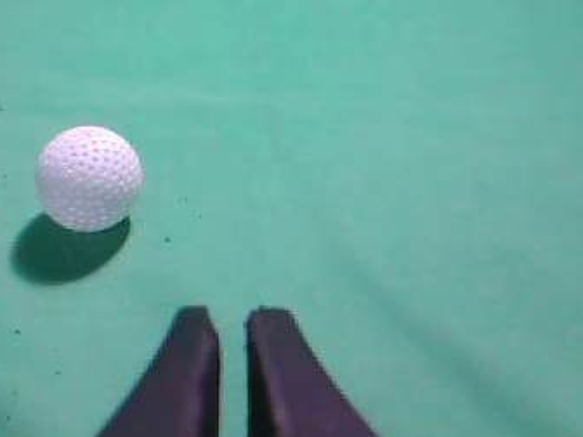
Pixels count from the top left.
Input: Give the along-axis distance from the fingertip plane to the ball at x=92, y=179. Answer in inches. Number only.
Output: 6.7
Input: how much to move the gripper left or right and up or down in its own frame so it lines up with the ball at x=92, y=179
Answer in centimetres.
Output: left by 4.4, then down by 7.2
